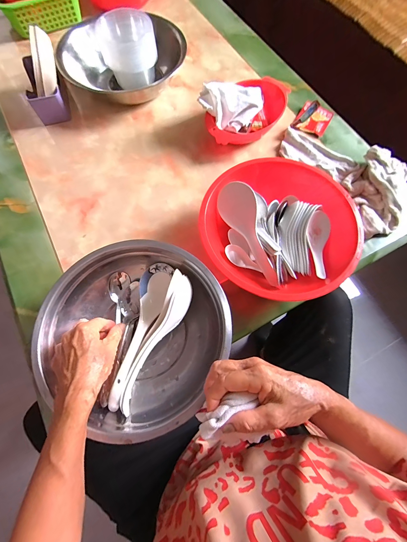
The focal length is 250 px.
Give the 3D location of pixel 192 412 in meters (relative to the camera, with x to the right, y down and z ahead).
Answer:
(-0.014, 0.174, 0.302)

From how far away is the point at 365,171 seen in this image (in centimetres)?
48.1

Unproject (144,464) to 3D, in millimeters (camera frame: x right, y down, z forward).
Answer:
(-104, 345, 440)

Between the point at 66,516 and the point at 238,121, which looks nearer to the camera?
the point at 66,516

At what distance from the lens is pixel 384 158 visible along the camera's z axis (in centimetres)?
47.7

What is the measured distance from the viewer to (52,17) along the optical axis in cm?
63.7

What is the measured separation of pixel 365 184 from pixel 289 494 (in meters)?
0.493

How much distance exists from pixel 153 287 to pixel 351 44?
1114 millimetres

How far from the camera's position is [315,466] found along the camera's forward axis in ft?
0.838

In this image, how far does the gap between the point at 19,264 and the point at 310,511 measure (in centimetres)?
52.5

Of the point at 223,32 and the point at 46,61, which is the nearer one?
the point at 46,61

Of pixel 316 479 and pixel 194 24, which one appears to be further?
pixel 194 24

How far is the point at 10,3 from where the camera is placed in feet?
1.953

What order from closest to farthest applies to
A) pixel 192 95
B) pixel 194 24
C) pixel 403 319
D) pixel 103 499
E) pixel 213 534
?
pixel 213 534
pixel 103 499
pixel 192 95
pixel 194 24
pixel 403 319

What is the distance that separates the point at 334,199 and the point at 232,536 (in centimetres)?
45.0

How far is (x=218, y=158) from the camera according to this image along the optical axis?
1.738ft

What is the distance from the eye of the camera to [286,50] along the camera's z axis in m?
1.099

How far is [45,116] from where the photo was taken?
530 millimetres

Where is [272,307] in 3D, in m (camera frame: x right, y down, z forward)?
(0.116, 0.062, 0.415)

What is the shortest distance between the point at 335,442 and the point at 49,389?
1.188 ft

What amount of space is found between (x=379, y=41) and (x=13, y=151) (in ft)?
3.559

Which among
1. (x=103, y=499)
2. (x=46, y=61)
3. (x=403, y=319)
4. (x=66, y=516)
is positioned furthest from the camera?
(x=403, y=319)

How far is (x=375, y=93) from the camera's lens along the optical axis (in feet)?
2.824
